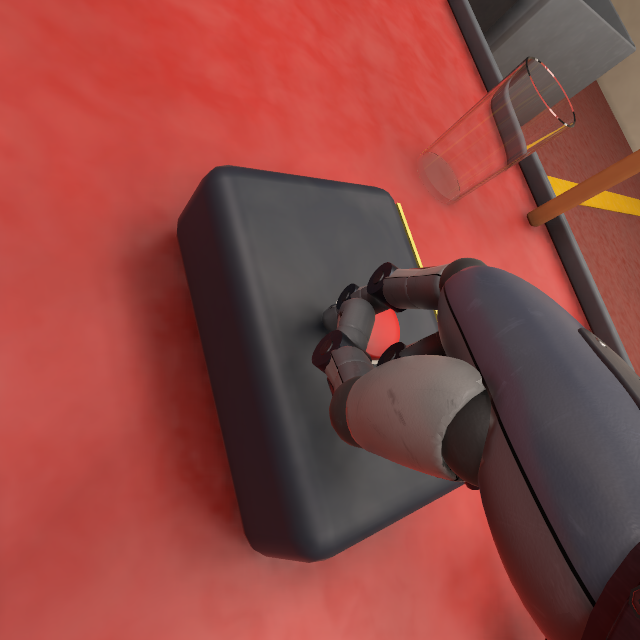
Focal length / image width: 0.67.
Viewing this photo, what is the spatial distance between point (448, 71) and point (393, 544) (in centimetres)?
59.1

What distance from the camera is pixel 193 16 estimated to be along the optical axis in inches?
13.62

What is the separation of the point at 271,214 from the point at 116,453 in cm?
14.0

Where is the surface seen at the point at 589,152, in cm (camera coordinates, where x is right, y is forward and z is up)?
(243.9, 394.3, 151.6)

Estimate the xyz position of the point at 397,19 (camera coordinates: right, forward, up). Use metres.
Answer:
(0.100, 0.560, 0.386)

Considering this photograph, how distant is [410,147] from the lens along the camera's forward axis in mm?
467

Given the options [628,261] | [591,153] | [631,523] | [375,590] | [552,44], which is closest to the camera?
[631,523]

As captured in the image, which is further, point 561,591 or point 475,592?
point 475,592

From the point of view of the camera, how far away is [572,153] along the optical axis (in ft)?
11.962

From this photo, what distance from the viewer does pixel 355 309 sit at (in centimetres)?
17.5

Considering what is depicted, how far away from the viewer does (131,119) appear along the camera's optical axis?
0.280 metres

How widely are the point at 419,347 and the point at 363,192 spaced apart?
0.143 m

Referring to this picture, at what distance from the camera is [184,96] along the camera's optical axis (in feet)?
1.023

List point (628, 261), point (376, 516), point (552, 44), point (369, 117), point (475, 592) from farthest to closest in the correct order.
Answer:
point (628, 261) > point (552, 44) > point (369, 117) > point (475, 592) > point (376, 516)

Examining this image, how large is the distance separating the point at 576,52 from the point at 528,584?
3.364 metres

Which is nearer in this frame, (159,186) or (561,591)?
(561,591)

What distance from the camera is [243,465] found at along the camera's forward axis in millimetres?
212

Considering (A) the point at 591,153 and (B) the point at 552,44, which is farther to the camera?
(A) the point at 591,153

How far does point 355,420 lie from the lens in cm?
12.1

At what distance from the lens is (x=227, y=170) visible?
22.2 centimetres

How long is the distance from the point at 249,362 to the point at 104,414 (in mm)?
78

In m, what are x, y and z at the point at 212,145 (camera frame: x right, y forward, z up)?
(-0.077, 0.311, 0.125)

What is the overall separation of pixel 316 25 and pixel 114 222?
1.093 ft
